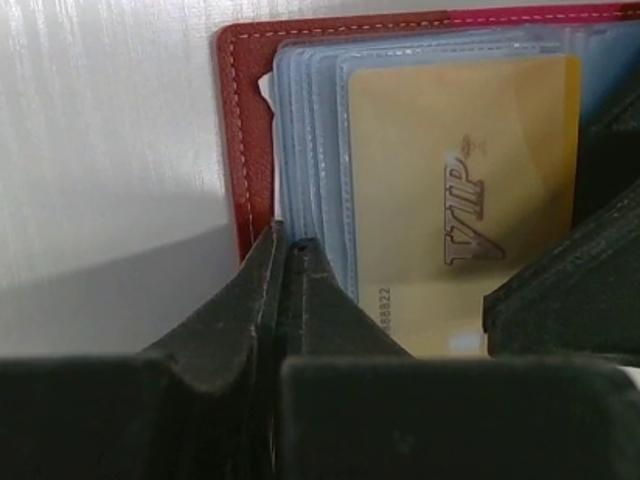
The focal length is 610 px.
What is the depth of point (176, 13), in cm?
13.5
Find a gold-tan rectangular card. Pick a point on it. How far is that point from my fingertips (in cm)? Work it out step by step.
Where the fingertips would meet: pixel (297, 252), depth ≈ 14.9 cm
Gold-tan rectangular card: pixel (463, 148), depth ≈ 14.1 cm
Forward = object depth − fingertip depth = 14.1 − 14.9 = -0.8 cm
Right of the fingertips ≈ 3.9 cm
Down from the fingertips ≈ -2.5 cm
Distance = √(forward² + right² + down²) = √((-0.8)² + 3.9² + (-2.5)²) = 4.7 cm
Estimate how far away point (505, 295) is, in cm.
12.6
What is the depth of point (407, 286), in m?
0.151
